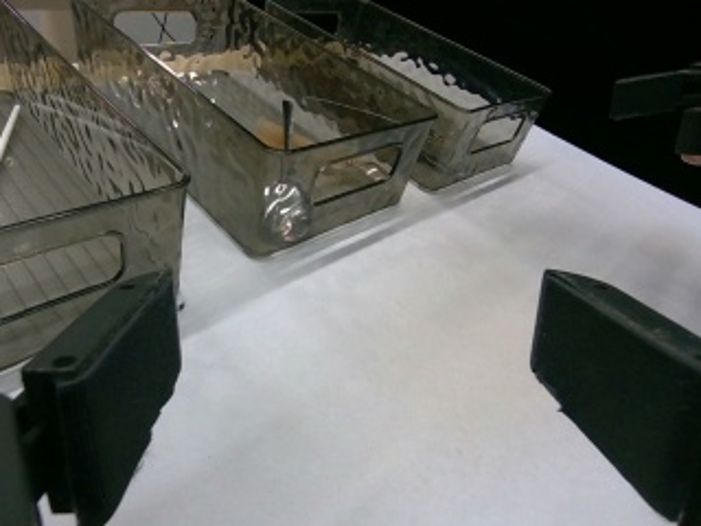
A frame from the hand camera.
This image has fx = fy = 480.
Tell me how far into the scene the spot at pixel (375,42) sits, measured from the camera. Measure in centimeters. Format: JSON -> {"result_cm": 57.9}
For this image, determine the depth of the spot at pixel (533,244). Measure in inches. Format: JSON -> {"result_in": 15.5}
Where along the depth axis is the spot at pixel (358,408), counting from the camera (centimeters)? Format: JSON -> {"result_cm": 23.3}
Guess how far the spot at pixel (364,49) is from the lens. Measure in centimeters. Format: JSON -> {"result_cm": 59.2}
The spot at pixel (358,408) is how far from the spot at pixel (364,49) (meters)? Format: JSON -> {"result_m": 0.493}
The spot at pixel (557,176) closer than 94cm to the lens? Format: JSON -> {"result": true}
